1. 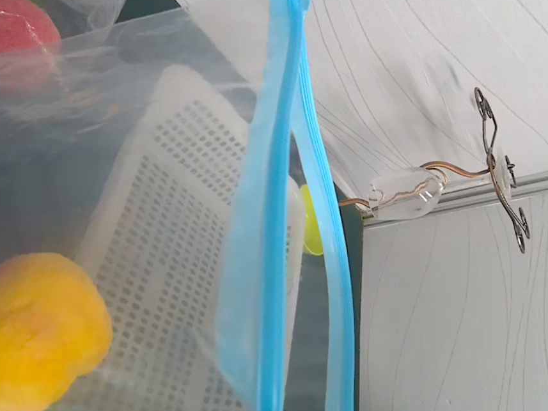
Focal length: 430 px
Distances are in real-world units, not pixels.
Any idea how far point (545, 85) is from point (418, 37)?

Just about 9 inches.

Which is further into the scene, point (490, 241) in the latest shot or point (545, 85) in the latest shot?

Point (490, 241) in the latest shot, I'd say.

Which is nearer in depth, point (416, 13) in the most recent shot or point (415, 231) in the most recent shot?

I'd say point (416, 13) in the most recent shot.

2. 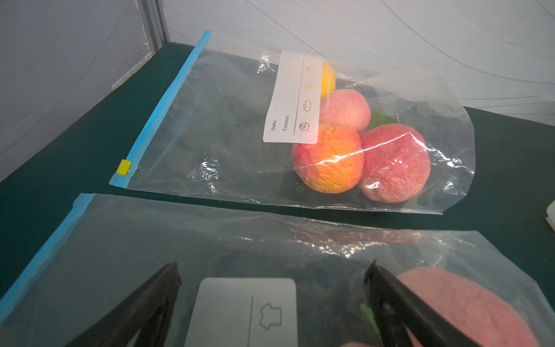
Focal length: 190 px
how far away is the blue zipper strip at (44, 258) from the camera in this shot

Roughly 5 inches from the viewpoint.

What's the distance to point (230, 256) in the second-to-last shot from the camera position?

3 inches or so.

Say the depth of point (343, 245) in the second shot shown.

About 7 inches.

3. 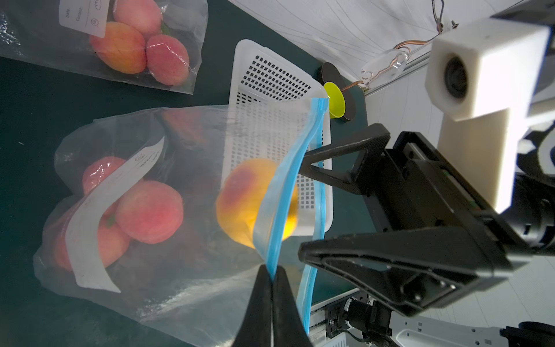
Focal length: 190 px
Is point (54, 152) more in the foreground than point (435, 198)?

no

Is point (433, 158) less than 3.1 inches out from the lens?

no

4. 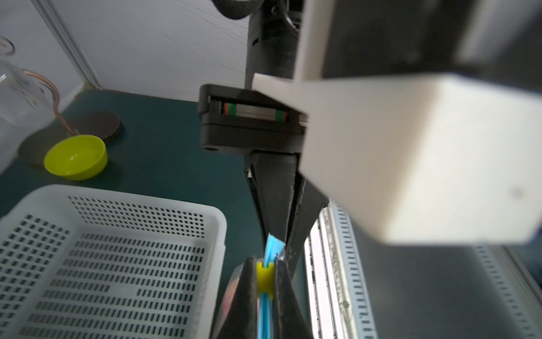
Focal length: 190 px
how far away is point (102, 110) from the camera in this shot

Roughly 23 inches from the viewpoint.

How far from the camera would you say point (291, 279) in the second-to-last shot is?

It's 13 inches away.

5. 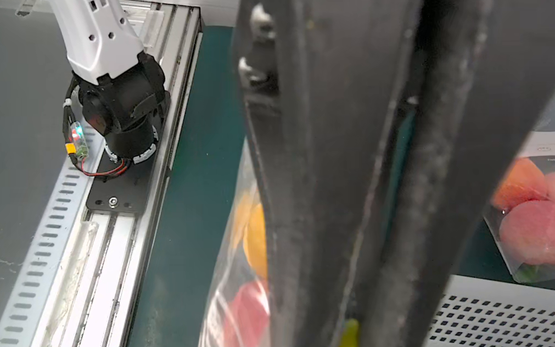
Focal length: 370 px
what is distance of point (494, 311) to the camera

Around 14 inches.

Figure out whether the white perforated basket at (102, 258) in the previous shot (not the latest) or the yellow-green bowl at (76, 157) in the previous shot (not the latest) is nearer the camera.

The white perforated basket is nearer the lens.

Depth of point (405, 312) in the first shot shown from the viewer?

The depth is 37 inches.

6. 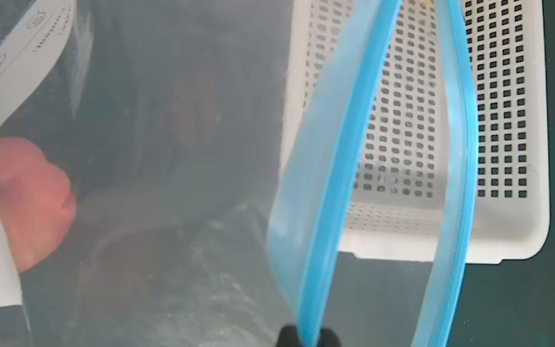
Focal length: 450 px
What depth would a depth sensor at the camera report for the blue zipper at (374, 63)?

Close to 3 inches.

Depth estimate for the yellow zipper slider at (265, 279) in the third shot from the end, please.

It's roughly 3 inches from the lens.

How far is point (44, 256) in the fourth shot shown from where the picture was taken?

Close to 13 inches.

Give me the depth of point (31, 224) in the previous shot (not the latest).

Roughly 17 inches.

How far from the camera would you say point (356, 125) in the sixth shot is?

Point (356, 125) in the sixth shot sits about 3 inches away.

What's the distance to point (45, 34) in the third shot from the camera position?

11 inches, roughly.

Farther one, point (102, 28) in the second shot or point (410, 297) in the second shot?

Looks like point (102, 28) in the second shot.

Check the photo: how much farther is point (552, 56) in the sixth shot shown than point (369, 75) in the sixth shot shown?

Approximately 19 inches.

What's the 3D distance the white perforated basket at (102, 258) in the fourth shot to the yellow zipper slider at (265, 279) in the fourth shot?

approx 18 inches

